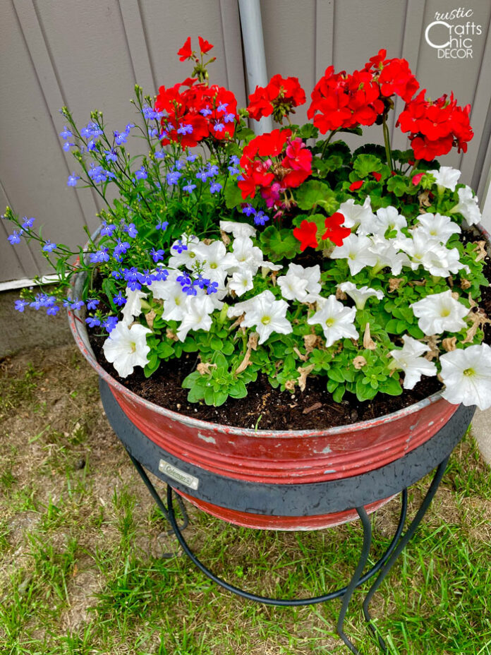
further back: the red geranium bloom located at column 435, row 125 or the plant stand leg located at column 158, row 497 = the plant stand leg
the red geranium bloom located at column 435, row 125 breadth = 11.0 cm
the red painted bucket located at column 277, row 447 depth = 92.7 cm
